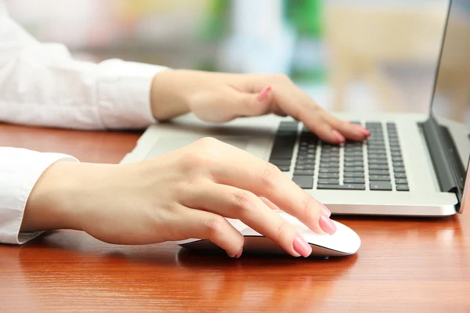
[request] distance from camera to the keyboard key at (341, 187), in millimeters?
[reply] The distance between the lens and the keyboard key at (341, 187) is 673 millimeters.
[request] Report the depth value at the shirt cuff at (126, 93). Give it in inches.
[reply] The distance between the lens and the shirt cuff at (126, 93) is 33.1 inches.
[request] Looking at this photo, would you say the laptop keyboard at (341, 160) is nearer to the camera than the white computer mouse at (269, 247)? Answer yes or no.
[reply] no
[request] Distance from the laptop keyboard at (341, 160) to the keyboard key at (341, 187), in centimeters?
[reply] Measured in 3D, the distance from the keyboard key at (341, 187) to the laptop keyboard at (341, 160) is 6.3 centimeters.
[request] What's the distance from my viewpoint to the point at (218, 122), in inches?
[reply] The distance between the lens and the point at (218, 122) is 32.4 inches.
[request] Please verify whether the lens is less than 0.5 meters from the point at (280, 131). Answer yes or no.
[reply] no
